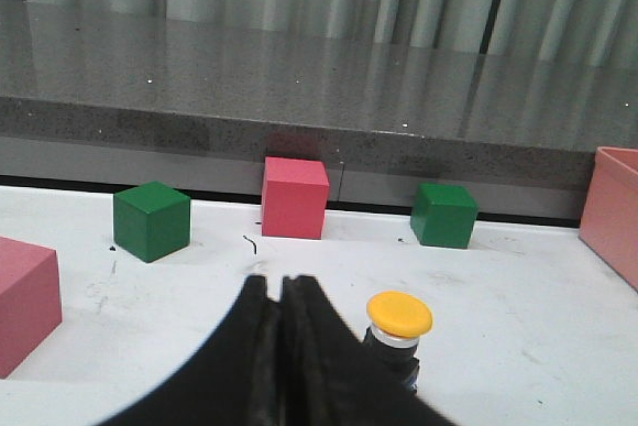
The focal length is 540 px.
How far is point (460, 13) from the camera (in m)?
1.142
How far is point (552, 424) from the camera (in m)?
0.346
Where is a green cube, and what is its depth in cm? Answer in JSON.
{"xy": [150, 213], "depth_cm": 44.1}
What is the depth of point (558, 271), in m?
0.526
